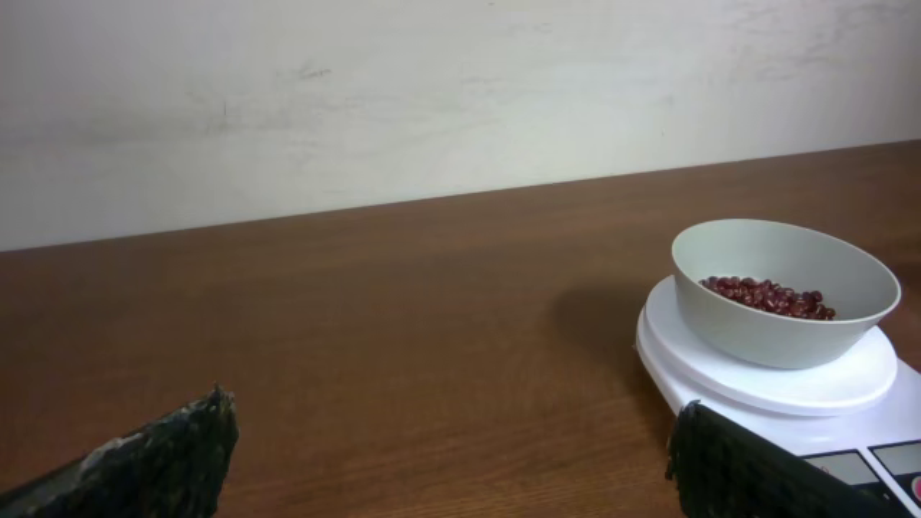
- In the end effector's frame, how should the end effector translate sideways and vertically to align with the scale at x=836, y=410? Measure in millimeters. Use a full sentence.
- In gripper coordinates, pointing the fingers straight at the scale at x=836, y=410 calls for a shift of 209 millimeters right and 116 millimeters down.
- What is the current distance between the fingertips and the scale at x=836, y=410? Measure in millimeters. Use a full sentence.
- Right now, the scale at x=836, y=410 is 269 millimeters from the gripper tips.
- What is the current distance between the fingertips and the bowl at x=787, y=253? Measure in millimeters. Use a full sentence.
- Right now, the bowl at x=787, y=253 is 330 millimeters from the gripper tips.
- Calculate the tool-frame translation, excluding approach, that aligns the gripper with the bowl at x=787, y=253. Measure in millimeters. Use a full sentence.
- In the tool frame, pointing the fingers straight at the bowl at x=787, y=253 calls for a shift of 231 millimeters right and 68 millimeters down.
